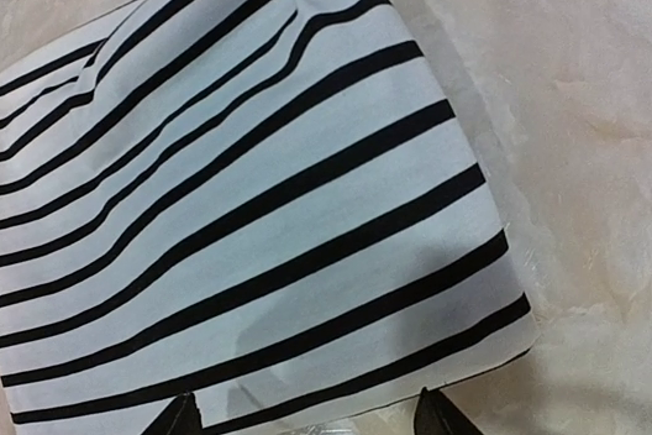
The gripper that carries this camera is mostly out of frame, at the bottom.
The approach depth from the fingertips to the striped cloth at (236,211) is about 5.2 centimetres.
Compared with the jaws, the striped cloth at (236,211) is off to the left.
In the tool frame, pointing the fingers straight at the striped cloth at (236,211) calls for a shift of 2.1 centimetres left and 3.0 centimetres up.
